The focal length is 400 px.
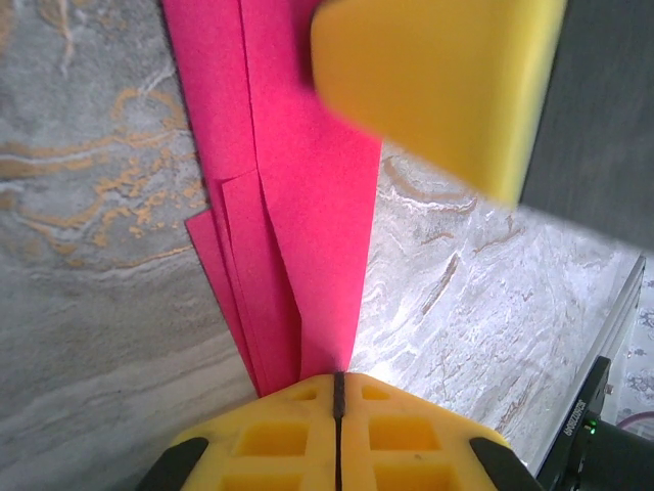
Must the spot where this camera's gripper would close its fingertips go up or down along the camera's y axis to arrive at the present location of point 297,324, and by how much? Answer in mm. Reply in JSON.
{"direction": "up", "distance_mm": 19}

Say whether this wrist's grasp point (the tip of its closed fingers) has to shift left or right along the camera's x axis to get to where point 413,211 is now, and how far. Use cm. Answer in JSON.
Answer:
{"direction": "right", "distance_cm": 2.0}

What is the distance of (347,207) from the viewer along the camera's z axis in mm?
86

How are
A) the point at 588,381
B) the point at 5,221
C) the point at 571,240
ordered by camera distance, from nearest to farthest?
the point at 5,221 < the point at 571,240 < the point at 588,381

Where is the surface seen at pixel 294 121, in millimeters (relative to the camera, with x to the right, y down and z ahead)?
(-7, -22, 72)

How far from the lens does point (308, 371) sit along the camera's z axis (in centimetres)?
8.8

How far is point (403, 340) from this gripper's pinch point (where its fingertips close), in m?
0.03

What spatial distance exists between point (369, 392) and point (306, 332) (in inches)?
0.70

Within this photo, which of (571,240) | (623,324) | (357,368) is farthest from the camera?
(623,324)

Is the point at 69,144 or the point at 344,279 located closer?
the point at 69,144

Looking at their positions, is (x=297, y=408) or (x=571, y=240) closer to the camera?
(x=297, y=408)

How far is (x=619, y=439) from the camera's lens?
0.32 meters

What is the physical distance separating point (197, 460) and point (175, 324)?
0.067 feet

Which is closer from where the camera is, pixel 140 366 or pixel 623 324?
pixel 140 366

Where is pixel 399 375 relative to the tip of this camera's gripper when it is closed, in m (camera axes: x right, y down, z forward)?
(0.019, 0.004, 0.026)

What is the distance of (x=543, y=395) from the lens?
0.26m

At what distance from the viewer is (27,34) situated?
0.04 m

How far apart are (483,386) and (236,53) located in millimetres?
165

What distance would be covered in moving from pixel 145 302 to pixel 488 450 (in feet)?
0.18

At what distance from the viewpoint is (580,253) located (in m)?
0.26

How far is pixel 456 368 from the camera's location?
0.15m

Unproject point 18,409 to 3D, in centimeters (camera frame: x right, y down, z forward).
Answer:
(-4.0, 2.1, 5.1)

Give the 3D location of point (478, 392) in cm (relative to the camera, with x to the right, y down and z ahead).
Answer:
(6.3, 6.2, 17.1)

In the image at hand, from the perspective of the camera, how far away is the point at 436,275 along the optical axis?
124mm

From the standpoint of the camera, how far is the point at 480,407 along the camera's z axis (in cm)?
17.7

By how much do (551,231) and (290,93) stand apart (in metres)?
0.18
